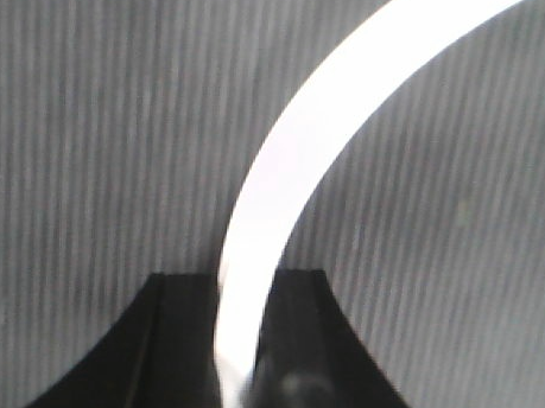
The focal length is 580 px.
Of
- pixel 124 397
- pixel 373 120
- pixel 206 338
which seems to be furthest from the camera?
pixel 373 120

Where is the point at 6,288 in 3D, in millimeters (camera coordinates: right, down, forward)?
(-56, 18, 123)

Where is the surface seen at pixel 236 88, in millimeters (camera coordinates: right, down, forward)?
(-7, -22, 111)

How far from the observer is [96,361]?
8.2 centimetres

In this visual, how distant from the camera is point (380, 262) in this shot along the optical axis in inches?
4.98

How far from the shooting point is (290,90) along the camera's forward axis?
0.112 metres

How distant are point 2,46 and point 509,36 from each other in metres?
0.095

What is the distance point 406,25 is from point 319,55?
1.8 centimetres

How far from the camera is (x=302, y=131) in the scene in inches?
3.97

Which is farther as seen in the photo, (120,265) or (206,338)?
(120,265)

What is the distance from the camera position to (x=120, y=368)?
81 mm

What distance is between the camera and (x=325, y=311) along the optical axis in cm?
9.9

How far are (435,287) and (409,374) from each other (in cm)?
2.1

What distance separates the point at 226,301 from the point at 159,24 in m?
0.052

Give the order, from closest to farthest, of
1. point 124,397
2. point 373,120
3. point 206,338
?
point 124,397 < point 206,338 < point 373,120

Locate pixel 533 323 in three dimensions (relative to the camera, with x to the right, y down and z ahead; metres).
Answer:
(0.056, 0.025, 0.134)

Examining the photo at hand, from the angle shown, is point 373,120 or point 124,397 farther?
point 373,120

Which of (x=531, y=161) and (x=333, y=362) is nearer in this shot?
(x=333, y=362)

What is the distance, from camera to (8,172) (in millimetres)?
114

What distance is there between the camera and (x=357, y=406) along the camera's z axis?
79mm

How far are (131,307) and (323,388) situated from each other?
0.108 feet

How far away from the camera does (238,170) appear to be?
0.117 m
